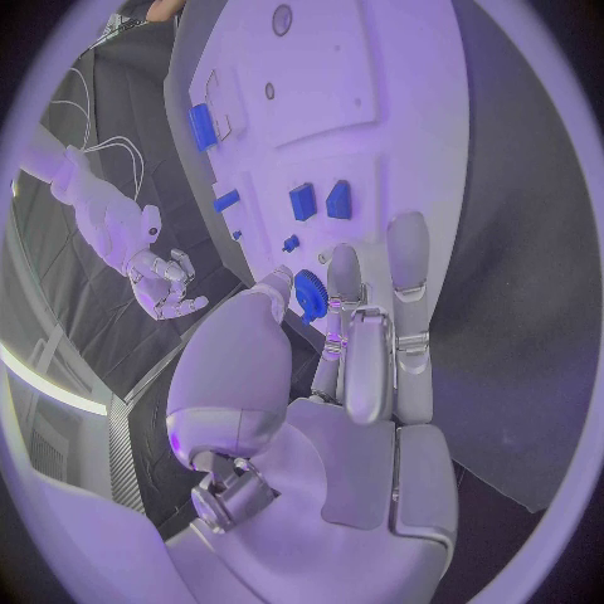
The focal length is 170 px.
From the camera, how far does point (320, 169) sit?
0.383ft

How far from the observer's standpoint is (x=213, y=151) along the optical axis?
245 mm

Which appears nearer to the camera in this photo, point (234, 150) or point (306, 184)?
point (306, 184)

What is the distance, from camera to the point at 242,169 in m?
0.201

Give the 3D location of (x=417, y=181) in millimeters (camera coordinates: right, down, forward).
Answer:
(65, -56, 78)

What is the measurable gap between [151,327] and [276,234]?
117.8 centimetres

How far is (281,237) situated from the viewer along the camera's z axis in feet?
0.705

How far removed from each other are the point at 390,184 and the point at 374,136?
0.026 m

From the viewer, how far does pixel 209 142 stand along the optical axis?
8.11 inches

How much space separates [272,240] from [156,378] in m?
1.286

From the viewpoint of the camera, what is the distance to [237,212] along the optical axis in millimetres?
266

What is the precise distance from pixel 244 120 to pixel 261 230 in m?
0.121

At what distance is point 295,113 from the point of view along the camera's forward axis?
10.2 centimetres

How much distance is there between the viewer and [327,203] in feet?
0.354

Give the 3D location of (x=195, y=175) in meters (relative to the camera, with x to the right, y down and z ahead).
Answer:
(-0.322, -0.301, 0.394)

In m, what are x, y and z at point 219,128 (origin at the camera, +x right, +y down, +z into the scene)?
(-0.109, -0.178, 0.161)

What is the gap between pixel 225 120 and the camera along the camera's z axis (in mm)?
140

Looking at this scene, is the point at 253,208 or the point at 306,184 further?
the point at 253,208

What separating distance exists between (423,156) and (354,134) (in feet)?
0.148

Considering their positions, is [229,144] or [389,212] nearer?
[389,212]

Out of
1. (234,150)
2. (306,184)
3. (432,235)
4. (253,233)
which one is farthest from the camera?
(253,233)

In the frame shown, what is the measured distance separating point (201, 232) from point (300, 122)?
45.28 inches

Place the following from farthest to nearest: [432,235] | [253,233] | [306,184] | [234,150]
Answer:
1. [253,233]
2. [234,150]
3. [306,184]
4. [432,235]
